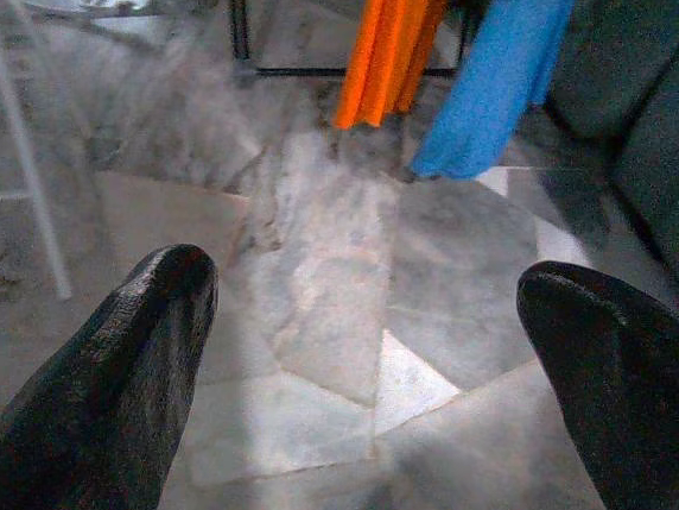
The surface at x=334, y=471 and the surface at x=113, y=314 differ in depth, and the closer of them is the surface at x=113, y=314.
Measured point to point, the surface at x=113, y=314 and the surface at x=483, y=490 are 773 mm apart.
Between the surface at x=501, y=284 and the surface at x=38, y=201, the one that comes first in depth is the surface at x=38, y=201.
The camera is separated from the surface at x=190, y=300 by 86 mm.
